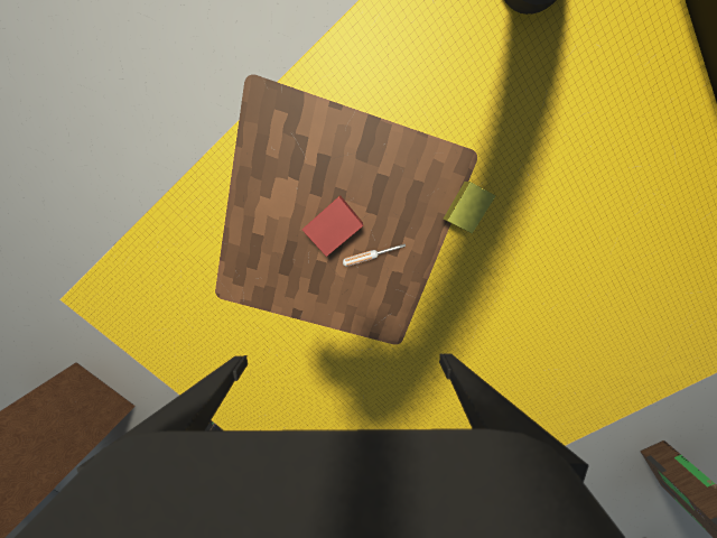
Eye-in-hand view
[request] Estimate depth: point (547,160).
[reply] 38.2 cm
[request] Could you estimate how far the block located at (333,225) is from the camera?
[reply] 37.5 cm
[request] Check whether the distance from the camera to the screwdriver located at (366,256) exceeds 20 cm.
[reply] Yes
[request] Estimate depth: point (126,140).
[reply] 105.4 cm
[request] I want to know how far point (508,267) is from the camera.
[reply] 43.3 cm
[request] Can you tell how far point (490,231) is from the camera?
[reply] 41.4 cm
[request] distance camera point (53,387)
[reply] 126.3 cm
[request] What depth would a depth sensor at the camera report for point (62,452)?
[reply] 116.3 cm
